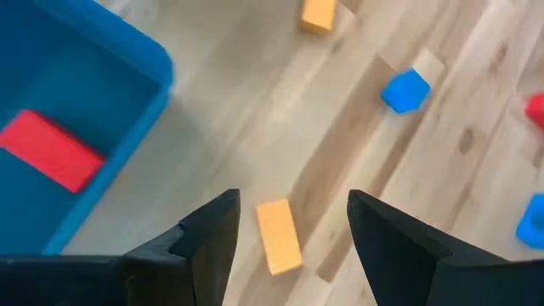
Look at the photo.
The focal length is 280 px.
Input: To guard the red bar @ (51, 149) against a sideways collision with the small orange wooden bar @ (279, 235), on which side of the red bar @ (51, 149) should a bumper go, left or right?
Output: right
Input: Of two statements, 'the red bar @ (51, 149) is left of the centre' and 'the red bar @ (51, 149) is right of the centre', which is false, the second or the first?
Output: the second
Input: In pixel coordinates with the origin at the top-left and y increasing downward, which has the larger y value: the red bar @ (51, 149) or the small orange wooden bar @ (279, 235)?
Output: the small orange wooden bar
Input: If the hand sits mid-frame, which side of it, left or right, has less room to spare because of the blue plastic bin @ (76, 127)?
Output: left
